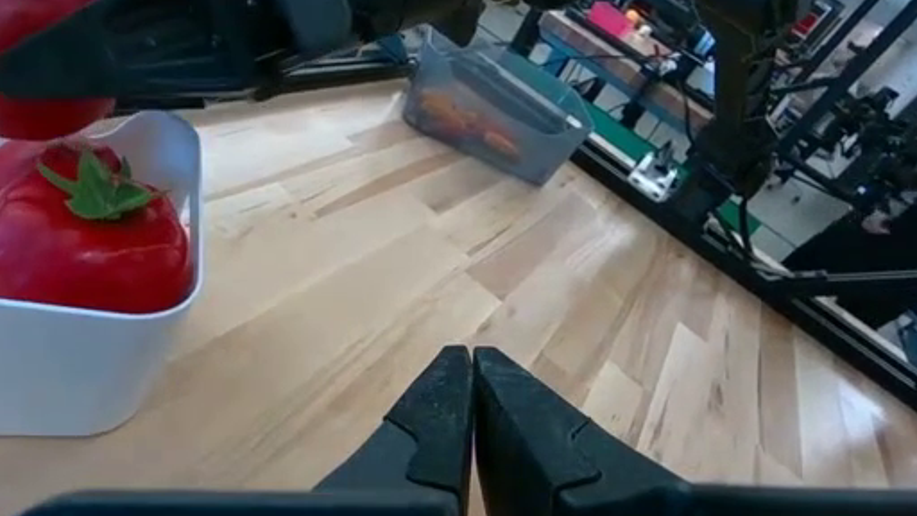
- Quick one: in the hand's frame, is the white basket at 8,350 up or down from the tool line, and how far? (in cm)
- It's 2.8 cm down in the gripper's frame.
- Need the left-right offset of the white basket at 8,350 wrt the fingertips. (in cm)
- Roughly 14.1 cm to the left.
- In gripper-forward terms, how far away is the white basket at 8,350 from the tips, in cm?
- 6.5 cm.
